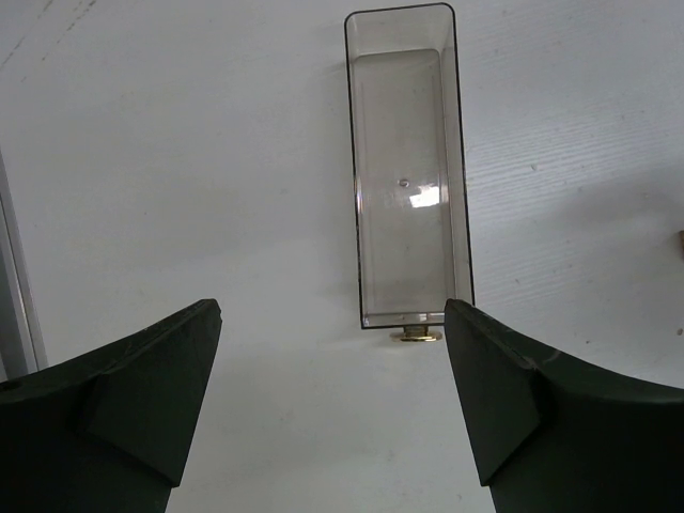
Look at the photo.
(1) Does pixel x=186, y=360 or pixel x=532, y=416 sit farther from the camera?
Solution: pixel x=186, y=360
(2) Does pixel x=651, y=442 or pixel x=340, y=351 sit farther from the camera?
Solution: pixel x=340, y=351
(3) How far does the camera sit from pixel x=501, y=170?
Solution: approximately 34.2 centimeters
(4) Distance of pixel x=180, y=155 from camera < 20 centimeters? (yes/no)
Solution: no
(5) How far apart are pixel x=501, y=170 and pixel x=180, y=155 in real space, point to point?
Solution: approximately 27.5 centimeters
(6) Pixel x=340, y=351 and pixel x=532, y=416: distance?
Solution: approximately 27.9 centimeters
